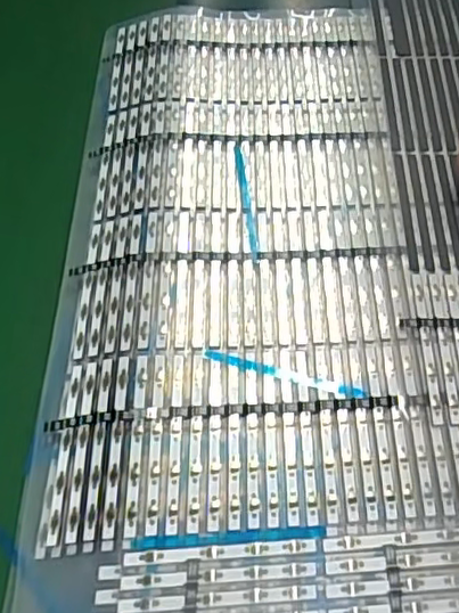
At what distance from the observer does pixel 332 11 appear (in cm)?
33.6

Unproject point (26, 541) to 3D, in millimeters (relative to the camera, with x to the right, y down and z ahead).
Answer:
(-66, 76, 246)

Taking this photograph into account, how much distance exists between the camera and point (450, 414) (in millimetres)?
239

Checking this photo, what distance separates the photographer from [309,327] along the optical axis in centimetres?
26.1

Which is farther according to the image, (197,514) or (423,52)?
(423,52)

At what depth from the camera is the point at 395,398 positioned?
0.801 ft

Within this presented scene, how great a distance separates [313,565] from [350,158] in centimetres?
16.6

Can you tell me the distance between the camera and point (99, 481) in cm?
24.0

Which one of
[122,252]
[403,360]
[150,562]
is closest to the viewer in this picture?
[150,562]

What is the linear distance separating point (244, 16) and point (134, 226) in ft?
0.464

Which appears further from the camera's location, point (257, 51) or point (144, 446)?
point (257, 51)

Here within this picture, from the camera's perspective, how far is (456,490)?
23.0cm

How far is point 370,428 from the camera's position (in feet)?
0.789

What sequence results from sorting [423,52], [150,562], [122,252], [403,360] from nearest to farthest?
[150,562] < [403,360] < [122,252] < [423,52]

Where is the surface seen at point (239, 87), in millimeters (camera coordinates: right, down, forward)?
(4, -108, 316)

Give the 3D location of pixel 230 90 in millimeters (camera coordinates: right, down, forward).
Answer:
(0, -106, 315)

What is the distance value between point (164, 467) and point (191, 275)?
0.074 meters

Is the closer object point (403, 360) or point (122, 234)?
point (403, 360)

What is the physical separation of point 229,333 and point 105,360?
4.6 cm

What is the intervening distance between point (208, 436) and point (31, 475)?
2.55 inches

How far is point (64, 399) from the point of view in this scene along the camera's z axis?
10.27 inches

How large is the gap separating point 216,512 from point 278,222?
116 millimetres

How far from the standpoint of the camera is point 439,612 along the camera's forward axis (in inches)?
8.45
